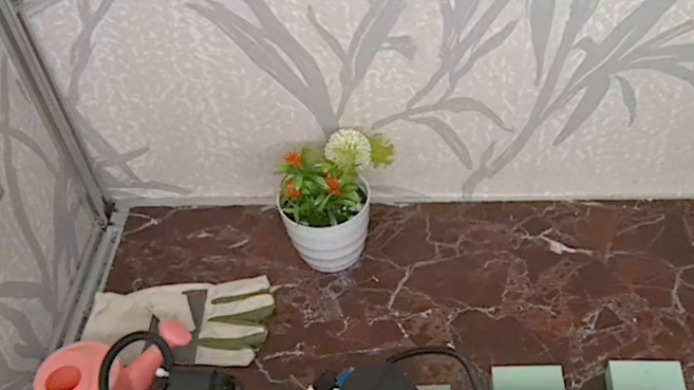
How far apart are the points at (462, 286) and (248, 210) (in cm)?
36.9
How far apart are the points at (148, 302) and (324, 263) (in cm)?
25.2
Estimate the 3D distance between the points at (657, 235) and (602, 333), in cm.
21.6
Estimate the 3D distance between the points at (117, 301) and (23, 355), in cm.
13.8
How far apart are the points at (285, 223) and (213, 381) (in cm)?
38.4
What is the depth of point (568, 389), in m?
1.017
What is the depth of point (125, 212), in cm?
124.1
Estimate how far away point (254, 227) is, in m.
1.209
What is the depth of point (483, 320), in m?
1.095
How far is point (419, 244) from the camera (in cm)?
119.1
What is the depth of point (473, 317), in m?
1.098
